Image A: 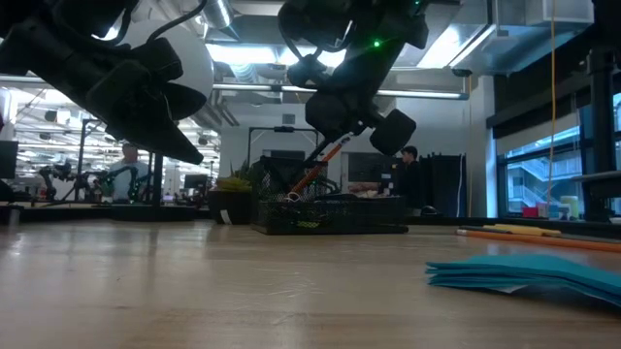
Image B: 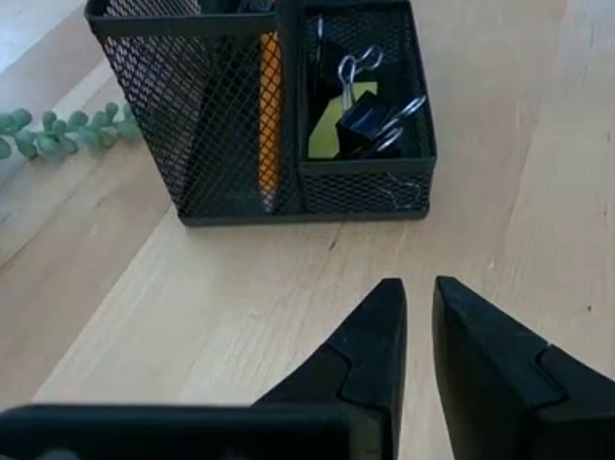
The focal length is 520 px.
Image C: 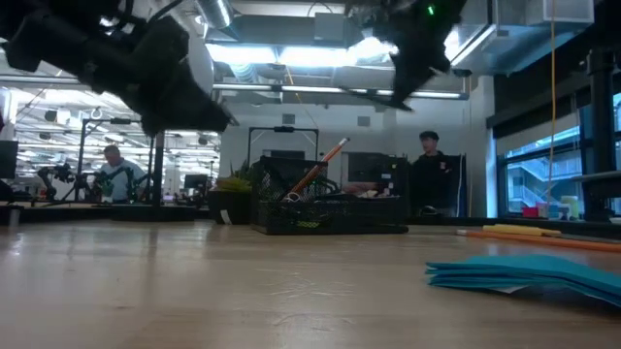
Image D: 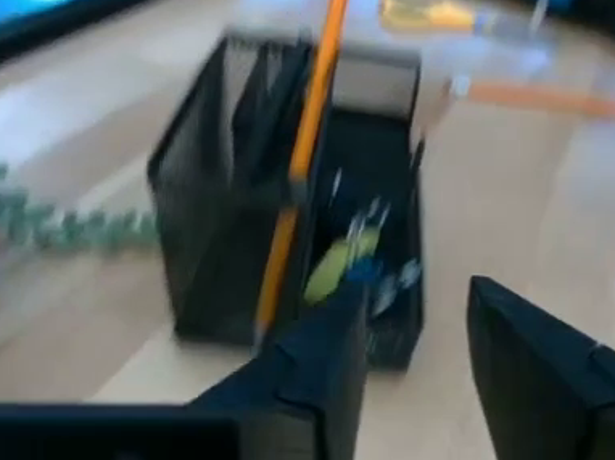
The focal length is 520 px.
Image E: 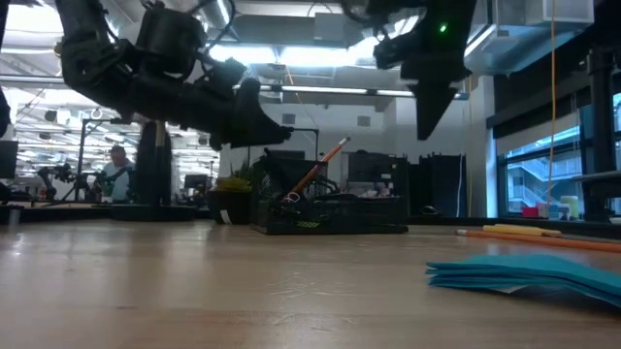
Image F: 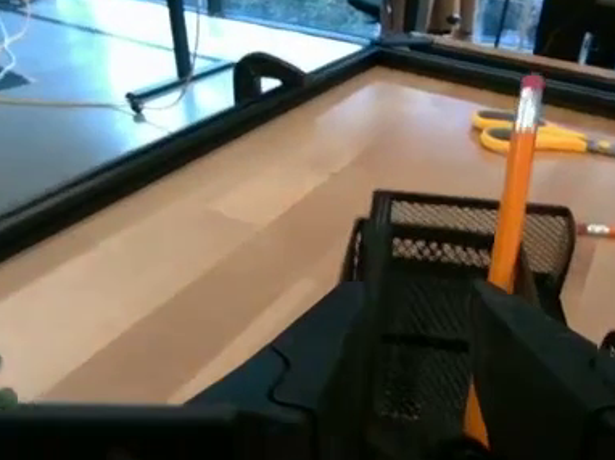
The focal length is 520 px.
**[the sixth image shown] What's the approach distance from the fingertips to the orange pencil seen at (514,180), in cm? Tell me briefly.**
Something like 6.1 centimetres.

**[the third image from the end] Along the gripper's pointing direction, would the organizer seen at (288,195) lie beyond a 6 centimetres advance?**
Yes.

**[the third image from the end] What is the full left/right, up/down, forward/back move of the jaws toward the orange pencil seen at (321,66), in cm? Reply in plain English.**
Roughly 2.6 centimetres to the left, 4.0 centimetres up and 13.0 centimetres forward.

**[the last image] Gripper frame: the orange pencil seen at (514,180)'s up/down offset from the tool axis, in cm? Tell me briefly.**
1.0 centimetres up in the wrist view.

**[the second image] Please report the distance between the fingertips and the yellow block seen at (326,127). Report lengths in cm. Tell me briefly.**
approx 13.5 centimetres

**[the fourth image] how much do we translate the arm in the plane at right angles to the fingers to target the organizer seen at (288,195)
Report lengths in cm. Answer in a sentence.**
The move is 3.3 centimetres to the left and 0.2 centimetres up.

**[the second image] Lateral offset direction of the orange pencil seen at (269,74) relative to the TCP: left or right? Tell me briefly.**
The orange pencil seen at (269,74)? left.

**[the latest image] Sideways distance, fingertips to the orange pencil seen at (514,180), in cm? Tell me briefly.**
My estimate is 3.9 centimetres to the right.

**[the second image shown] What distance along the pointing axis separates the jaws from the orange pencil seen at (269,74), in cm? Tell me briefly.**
7.5 centimetres along the approach axis.

